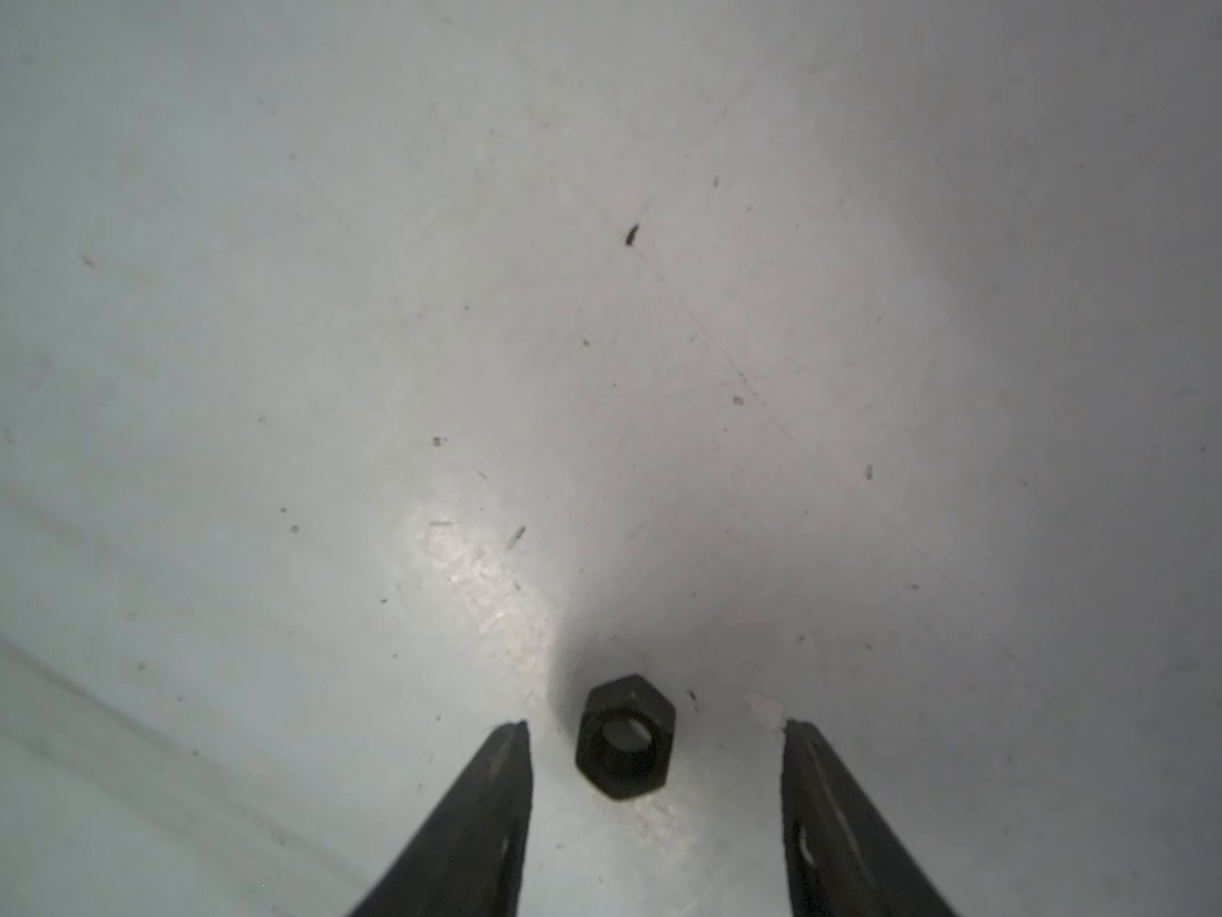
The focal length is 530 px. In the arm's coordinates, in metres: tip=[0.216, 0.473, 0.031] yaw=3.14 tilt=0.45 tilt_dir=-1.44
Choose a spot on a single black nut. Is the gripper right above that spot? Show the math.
Single black nut: pixel (624, 737)
Where the gripper would land: (667, 740)
Gap right in the picture ≈ -0.008 m
Gap up in the picture ≈ -0.002 m
Picture right, in the arm's axes = (cos(yaw), sin(yaw)) = (cos(3.14), sin(3.14)) = (-1.000, 0.002)
Picture up, in the arm's axes = (-sin(yaw), cos(yaw)) = (-0.002, -1.000)
Move = gap right × picture right + gap up × picture up = -0.008 × (-1.000, 0.002) + (-0.002) × (-0.002, -1.000) = (0.008, 0.002) m
Goal = tip + move = (0.216, 0.473) + (0.008, 0.002) = (0.224, 0.475) m
Length of the move = √(0.008² + 0.002²) = 0.008 m
Lined up (within 0.02 m)? 0.008 < 0.02, so yes
